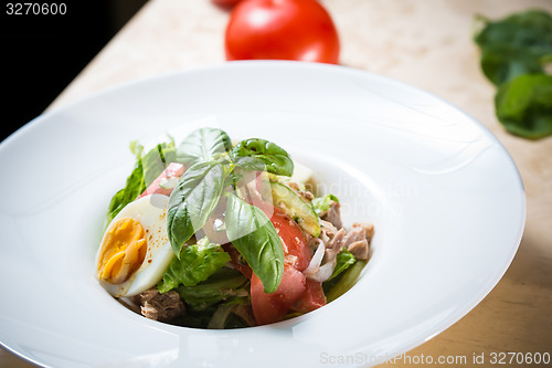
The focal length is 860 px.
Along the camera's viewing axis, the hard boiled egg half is 0.41 meters out.
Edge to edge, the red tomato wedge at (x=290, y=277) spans 0.03 meters.
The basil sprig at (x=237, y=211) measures 0.06 meters across.
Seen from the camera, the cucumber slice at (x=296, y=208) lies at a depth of 0.41 meters.
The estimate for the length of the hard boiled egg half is 0.05 meters.
